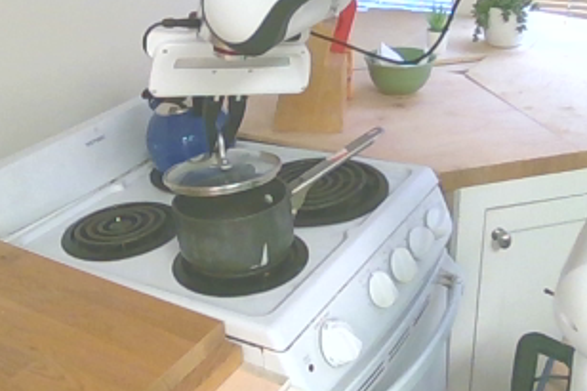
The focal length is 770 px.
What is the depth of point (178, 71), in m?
0.903
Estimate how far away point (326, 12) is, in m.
0.778
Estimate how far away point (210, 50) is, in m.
0.894
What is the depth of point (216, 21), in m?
0.736
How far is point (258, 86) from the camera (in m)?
0.937
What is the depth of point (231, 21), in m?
0.723
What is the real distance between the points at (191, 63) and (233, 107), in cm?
8.8
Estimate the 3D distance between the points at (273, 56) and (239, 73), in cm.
4.6
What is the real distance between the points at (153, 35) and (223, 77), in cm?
9.9
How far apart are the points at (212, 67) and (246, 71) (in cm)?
4.3
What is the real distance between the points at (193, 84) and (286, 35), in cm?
20.7
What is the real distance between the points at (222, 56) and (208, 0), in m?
0.160
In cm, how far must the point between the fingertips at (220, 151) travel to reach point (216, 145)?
2.3
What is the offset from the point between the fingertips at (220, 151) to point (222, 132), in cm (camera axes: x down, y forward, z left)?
-2.4, -3.2, -0.3
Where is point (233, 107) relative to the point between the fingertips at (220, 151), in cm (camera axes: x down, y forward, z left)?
-5.4, -5.2, -1.8
